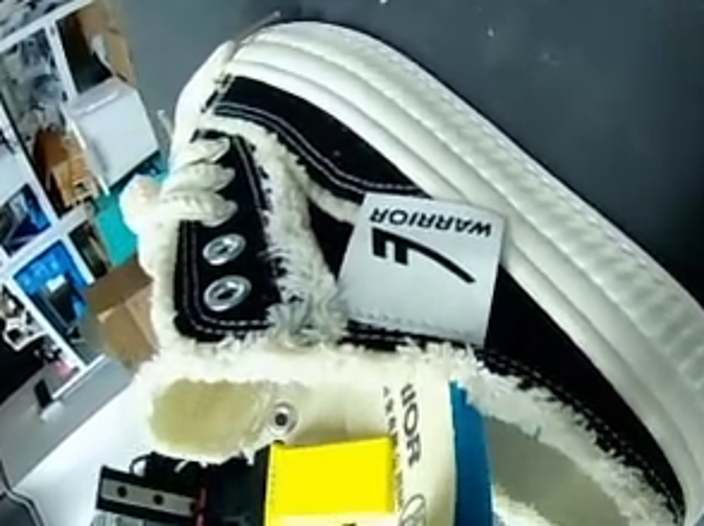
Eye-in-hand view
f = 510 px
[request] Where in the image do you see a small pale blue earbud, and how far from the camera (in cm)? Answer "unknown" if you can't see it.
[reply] unknown
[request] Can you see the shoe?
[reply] yes
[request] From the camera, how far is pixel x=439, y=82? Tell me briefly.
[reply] In this image, the depth of pixel x=439, y=82 is roughly 14 cm.
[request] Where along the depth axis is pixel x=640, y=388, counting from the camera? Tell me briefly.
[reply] Seen from the camera, pixel x=640, y=388 lies at a depth of 9 cm.
